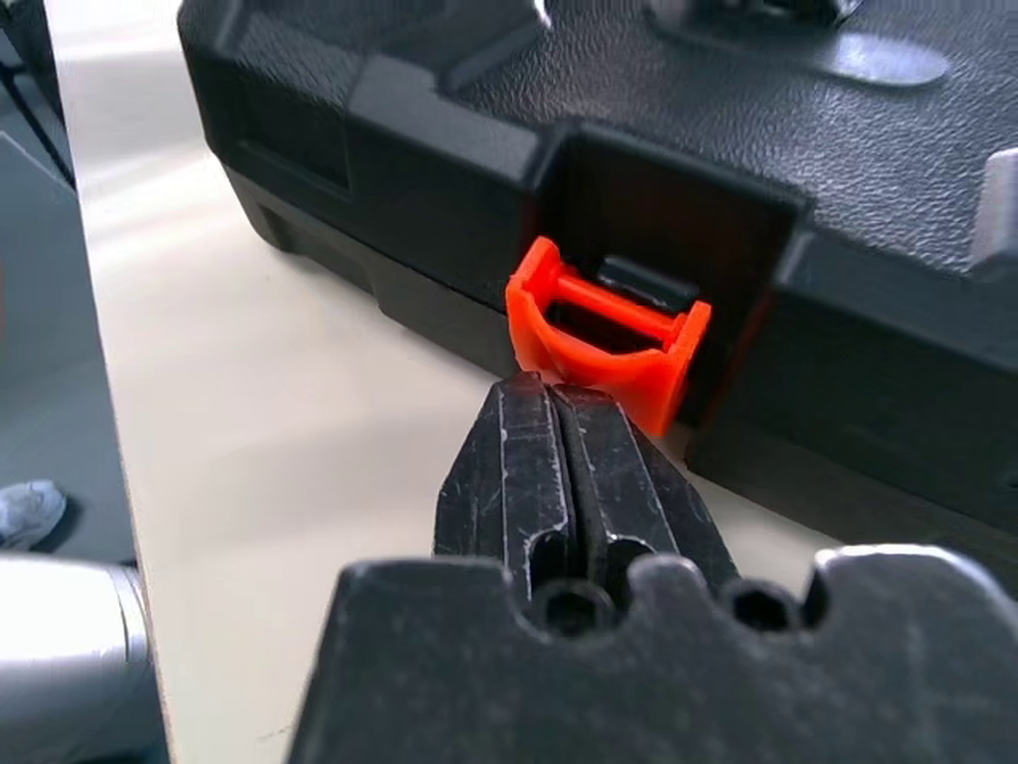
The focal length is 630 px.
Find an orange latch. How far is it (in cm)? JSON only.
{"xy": [644, 378], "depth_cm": 9.9}
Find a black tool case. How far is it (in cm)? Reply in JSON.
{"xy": [800, 163], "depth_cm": 9.4}
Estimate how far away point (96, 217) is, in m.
0.18
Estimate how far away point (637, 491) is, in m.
0.07
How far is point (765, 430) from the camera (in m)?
0.10
